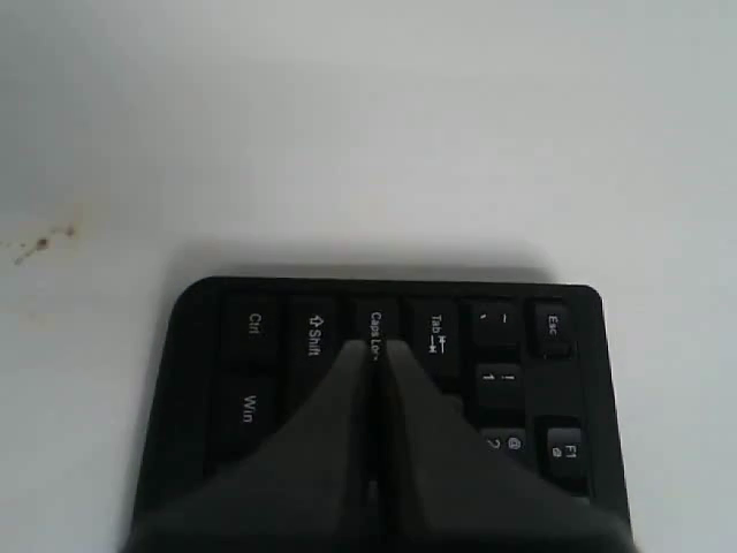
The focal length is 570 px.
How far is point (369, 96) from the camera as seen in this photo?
224mm

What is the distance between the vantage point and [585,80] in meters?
0.24

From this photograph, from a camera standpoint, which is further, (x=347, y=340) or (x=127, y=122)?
(x=127, y=122)

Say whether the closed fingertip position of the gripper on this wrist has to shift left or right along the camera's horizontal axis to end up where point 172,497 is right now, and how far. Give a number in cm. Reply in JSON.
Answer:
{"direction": "left", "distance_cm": 5.6}

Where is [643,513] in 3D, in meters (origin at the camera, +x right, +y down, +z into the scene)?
(0.091, 0.086, 0.190)

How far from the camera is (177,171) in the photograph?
0.20m

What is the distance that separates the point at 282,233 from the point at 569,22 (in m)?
0.16

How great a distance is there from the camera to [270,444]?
0.08m

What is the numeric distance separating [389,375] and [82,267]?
13.5cm

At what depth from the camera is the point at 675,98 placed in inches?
9.54

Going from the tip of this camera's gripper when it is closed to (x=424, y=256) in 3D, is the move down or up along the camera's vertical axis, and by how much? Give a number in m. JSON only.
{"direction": "up", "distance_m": 0.033}

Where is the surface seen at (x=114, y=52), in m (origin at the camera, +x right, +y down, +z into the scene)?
(-0.095, -0.075, 0.215)

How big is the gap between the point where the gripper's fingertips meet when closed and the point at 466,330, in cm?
6.7

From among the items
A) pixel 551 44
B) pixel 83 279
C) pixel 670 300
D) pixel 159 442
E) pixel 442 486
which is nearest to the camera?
pixel 442 486

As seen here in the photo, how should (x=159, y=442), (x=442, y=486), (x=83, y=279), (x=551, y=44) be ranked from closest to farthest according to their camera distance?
1. (x=442, y=486)
2. (x=159, y=442)
3. (x=83, y=279)
4. (x=551, y=44)

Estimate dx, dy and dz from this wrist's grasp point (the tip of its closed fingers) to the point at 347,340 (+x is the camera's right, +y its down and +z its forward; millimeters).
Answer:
(-8, -7, 55)

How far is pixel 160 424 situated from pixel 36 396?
0.04m

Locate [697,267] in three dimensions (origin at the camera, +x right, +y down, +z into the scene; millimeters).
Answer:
(126, 5, 220)

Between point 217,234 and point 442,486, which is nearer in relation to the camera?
point 442,486

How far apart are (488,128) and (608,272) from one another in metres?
0.07

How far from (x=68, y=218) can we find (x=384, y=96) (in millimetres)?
123

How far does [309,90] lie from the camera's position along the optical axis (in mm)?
221

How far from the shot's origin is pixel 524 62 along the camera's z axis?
23.8cm

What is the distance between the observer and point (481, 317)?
181 mm

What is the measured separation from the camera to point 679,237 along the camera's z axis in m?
0.22

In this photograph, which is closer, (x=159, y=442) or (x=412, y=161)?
(x=159, y=442)

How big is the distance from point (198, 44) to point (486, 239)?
0.13 metres
